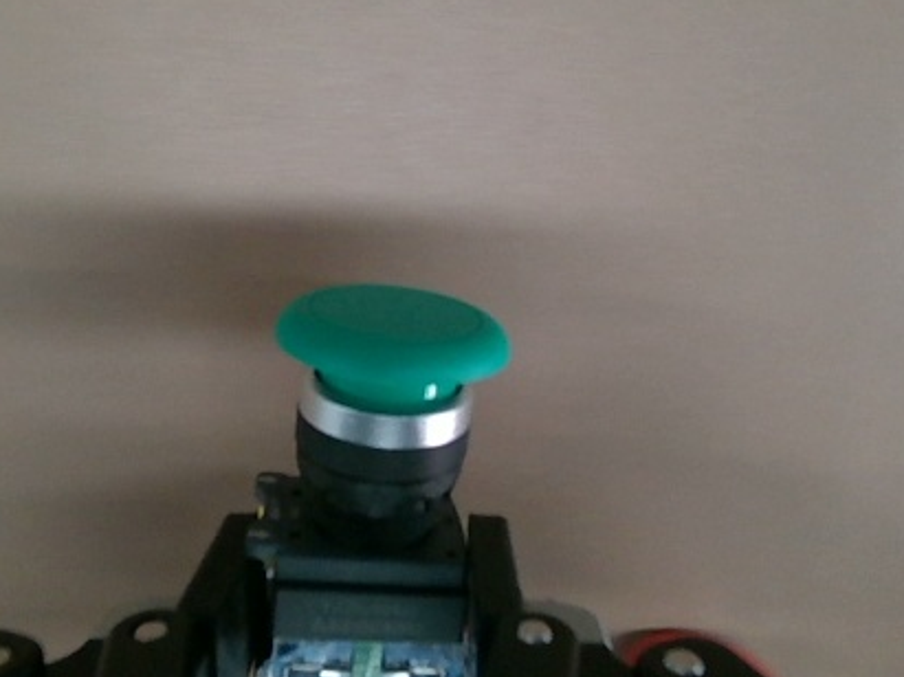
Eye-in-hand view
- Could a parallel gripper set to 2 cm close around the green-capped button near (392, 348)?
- no
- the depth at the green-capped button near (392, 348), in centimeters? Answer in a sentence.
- The range from the camera to the green-capped button near (392, 348) is 13.4 cm.
